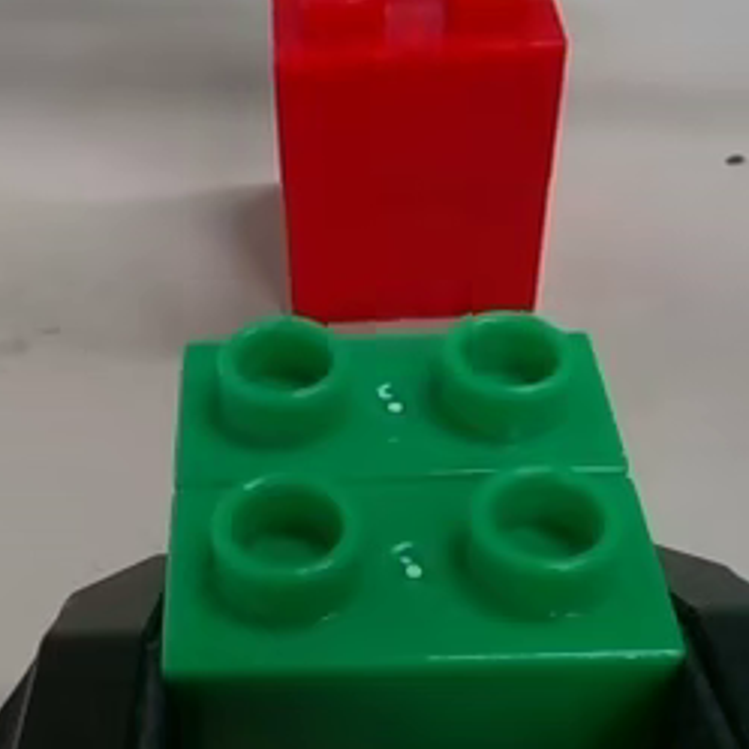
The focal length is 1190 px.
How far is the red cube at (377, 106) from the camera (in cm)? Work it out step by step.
True span ≈ 3.1 cm
Edge pixels: (276, 113), (561, 94)
Span in pixels = √((561 - 276)² + (113 - 94)²) = 286 px
Distance from the camera = focal length × true span / span in pixels = 1190 × 3.1 / 286 = 12.9 cm
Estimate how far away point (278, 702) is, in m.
0.07
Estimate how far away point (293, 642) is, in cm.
7.4
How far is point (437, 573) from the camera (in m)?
0.08
